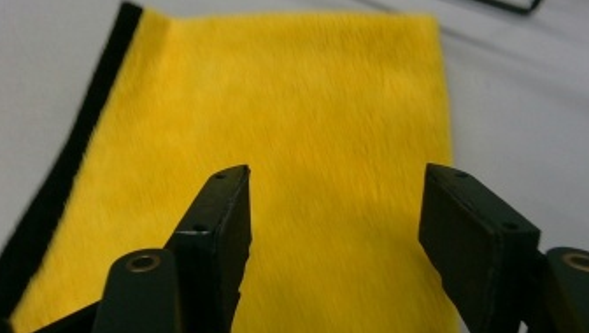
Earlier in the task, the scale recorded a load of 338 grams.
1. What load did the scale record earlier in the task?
338 grams
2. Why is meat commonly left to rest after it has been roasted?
Resting helps the meat retain its juices when it is carved.
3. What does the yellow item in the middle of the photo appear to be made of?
Soft, fuzzy fabric
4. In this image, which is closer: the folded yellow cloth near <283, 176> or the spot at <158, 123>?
The folded yellow cloth near <283, 176>.
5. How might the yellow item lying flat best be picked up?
By gently pinching an edge
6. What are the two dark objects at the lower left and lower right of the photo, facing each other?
They are the jaws of a gripper.
